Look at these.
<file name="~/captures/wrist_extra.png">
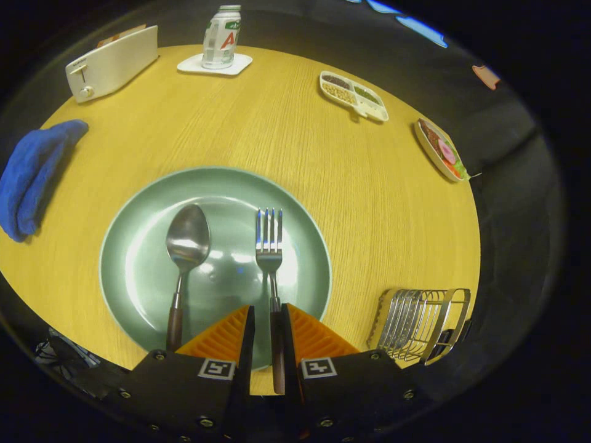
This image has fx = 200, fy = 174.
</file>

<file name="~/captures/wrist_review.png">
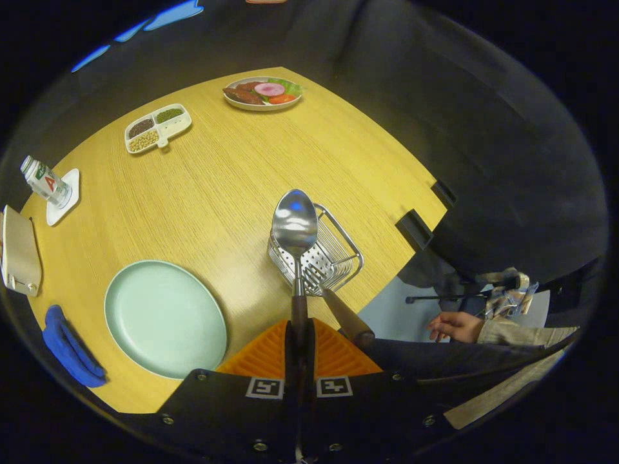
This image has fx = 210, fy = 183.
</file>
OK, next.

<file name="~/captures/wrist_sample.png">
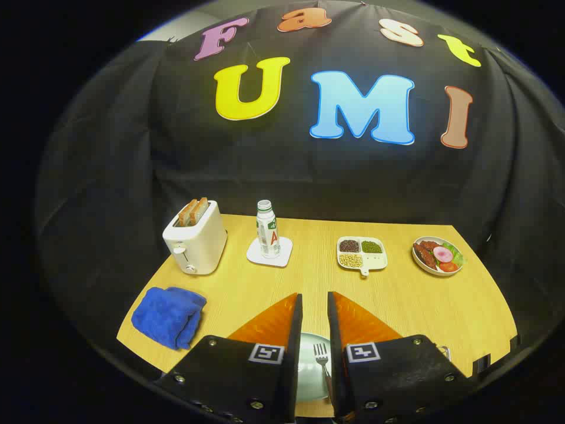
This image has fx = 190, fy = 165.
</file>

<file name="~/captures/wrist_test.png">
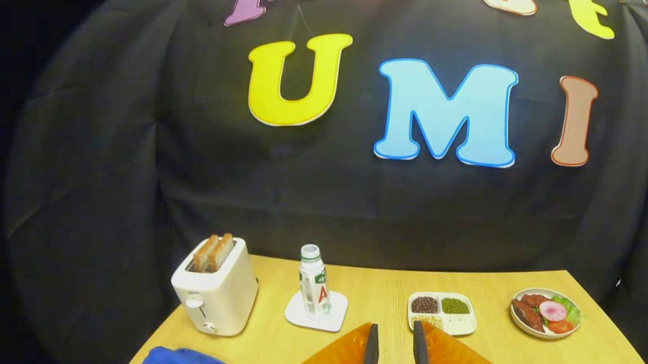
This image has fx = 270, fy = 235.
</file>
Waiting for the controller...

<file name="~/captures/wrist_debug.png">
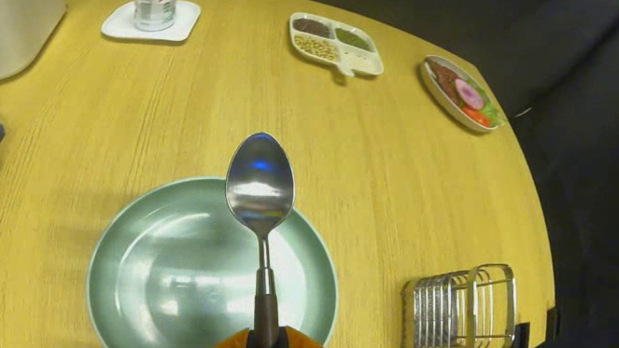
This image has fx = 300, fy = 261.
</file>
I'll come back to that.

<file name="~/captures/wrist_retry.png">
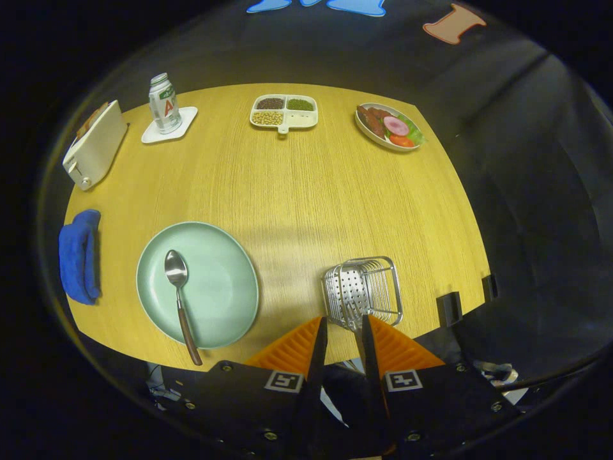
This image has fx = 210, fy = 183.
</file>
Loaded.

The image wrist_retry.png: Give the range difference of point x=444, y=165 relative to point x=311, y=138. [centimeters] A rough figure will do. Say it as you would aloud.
seven centimetres
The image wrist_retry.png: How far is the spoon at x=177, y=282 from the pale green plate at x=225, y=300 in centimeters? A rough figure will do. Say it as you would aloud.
eight centimetres
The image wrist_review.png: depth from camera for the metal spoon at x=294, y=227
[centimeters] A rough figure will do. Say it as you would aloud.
fifteen centimetres
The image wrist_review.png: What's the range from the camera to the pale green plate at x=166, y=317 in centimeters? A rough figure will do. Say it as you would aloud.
twenty-two centimetres
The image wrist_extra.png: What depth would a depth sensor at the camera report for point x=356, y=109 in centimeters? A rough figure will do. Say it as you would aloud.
twenty-nine centimetres
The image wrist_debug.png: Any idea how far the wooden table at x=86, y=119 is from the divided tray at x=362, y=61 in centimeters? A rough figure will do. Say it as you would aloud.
forty-two centimetres
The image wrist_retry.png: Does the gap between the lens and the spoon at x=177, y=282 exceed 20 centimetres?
yes
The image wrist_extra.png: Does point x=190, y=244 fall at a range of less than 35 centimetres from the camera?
yes
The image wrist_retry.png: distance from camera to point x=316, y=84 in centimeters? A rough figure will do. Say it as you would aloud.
fifty centimetres
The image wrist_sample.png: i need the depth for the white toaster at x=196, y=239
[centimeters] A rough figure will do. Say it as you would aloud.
forty centimetres
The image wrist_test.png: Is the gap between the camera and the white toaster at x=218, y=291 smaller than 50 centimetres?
yes
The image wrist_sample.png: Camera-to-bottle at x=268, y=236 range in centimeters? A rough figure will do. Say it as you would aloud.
forty-nine centimetres
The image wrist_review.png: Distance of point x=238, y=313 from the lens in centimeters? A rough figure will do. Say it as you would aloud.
twenty-six centimetres
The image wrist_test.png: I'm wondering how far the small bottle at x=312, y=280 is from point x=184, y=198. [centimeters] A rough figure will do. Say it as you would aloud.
fifty-six centimetres
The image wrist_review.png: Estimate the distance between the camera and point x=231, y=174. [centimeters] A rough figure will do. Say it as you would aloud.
thirty-four centimetres
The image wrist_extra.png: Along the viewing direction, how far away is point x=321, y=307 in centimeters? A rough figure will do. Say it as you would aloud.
sixteen centimetres
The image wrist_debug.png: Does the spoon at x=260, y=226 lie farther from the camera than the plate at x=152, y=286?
no
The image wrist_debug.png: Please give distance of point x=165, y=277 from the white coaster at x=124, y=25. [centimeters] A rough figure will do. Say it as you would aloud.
forty centimetres
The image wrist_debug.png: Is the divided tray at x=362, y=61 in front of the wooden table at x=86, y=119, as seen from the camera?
no
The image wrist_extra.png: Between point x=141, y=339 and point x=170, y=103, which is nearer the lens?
point x=141, y=339
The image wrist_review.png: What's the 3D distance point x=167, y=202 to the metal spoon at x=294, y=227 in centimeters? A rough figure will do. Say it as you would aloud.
twenty-seven centimetres
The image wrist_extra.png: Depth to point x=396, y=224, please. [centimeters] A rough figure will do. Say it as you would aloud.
twenty-six centimetres
